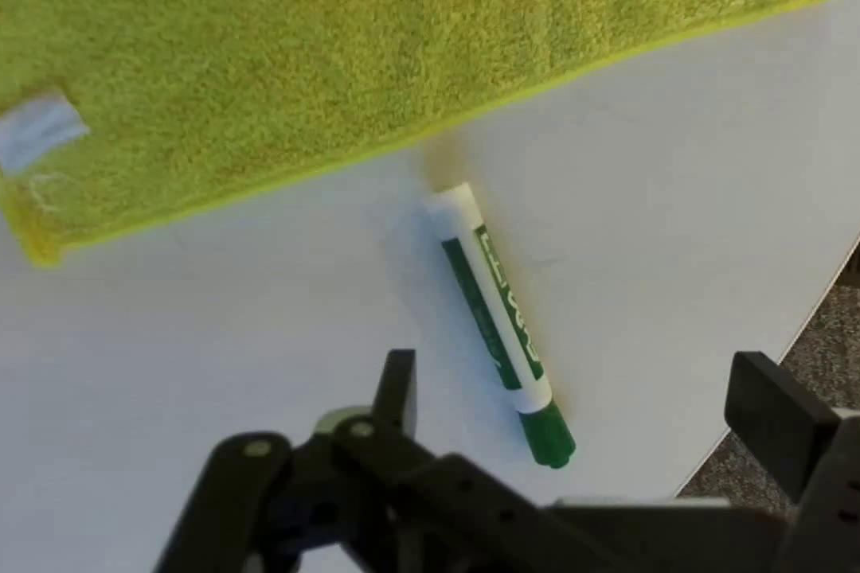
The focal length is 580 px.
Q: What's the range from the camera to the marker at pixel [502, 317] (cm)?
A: 22.3 cm
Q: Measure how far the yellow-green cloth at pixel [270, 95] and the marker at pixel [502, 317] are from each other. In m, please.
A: 0.117 m
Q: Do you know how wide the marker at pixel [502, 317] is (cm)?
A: 1.7 cm
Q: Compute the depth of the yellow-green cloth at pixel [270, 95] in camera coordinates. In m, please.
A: 0.210 m
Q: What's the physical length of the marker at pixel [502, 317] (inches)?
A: 4.8 in
